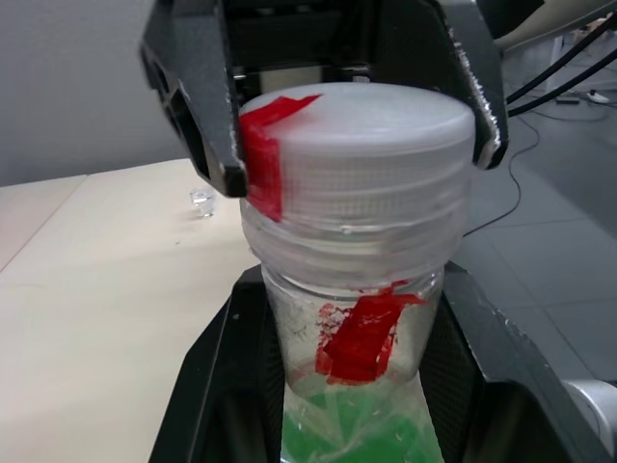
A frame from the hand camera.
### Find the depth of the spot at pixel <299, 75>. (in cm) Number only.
10.3

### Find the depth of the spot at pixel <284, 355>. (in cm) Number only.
7.0

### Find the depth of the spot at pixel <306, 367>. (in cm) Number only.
6.8

